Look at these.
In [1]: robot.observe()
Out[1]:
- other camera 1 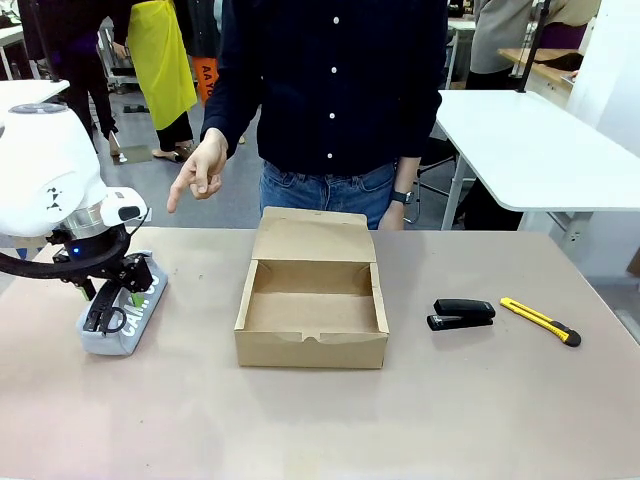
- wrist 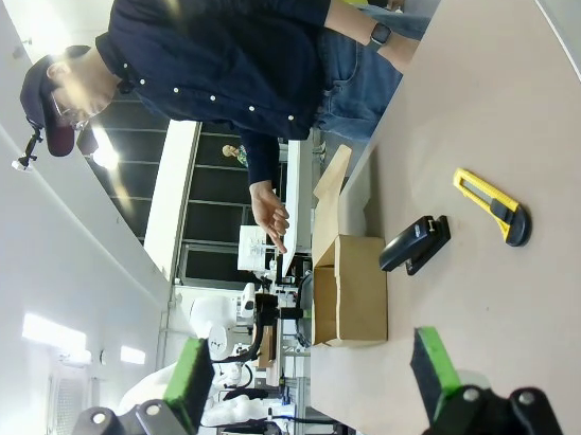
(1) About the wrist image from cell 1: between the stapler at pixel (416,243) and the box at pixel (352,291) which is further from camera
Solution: The box.
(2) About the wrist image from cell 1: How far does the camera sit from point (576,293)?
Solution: 22.5cm.
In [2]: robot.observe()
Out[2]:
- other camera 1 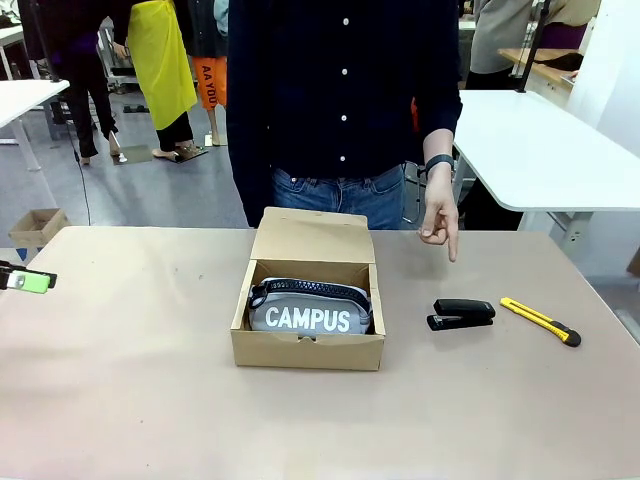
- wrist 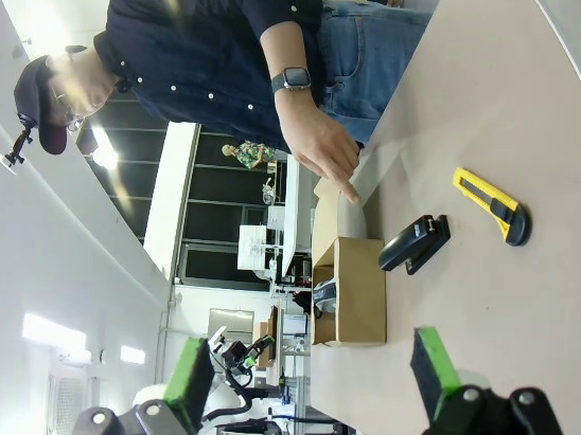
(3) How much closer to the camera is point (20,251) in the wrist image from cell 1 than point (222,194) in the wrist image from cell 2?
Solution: 460.6cm.
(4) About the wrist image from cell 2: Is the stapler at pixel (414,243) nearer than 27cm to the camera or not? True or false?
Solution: False.
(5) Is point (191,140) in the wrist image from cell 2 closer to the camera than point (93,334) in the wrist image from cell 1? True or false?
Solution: False.
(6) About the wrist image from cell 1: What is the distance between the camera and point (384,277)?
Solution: 63.9cm.
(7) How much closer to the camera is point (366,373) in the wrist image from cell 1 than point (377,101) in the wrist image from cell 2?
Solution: 10.7cm.
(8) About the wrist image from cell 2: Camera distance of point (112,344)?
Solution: 369.3cm.
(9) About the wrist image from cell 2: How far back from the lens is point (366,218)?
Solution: 78.8cm.
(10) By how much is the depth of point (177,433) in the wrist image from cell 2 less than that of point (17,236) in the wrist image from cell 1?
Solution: 203.2cm.
